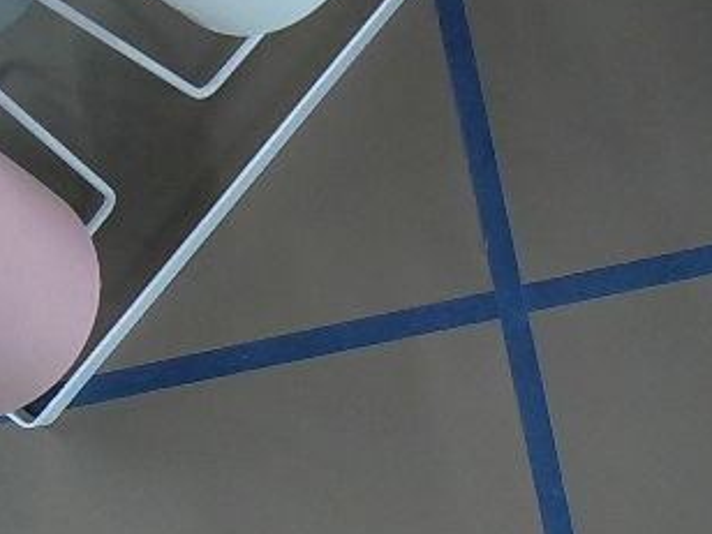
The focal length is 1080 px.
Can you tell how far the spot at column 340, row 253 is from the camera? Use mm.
378mm
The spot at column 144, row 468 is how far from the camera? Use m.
0.376m
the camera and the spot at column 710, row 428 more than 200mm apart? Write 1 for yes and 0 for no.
1
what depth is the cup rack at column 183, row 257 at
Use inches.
14.9in
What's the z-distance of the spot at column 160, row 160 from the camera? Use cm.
38.6cm
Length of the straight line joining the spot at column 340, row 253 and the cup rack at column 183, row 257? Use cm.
5.4cm
